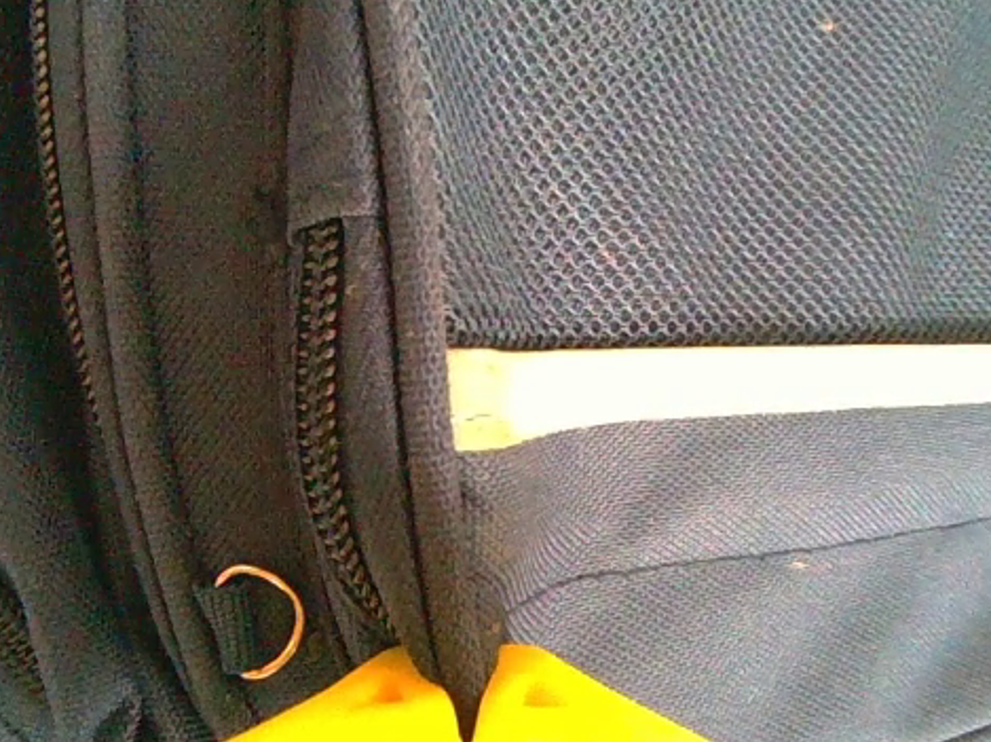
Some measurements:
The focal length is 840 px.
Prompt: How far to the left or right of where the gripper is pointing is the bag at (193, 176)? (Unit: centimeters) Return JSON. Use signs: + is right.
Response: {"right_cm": -3.2}

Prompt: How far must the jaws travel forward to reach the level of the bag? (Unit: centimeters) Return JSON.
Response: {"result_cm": 2.8}

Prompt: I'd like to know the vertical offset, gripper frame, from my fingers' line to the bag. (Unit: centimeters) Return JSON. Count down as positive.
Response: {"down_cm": -5.2}

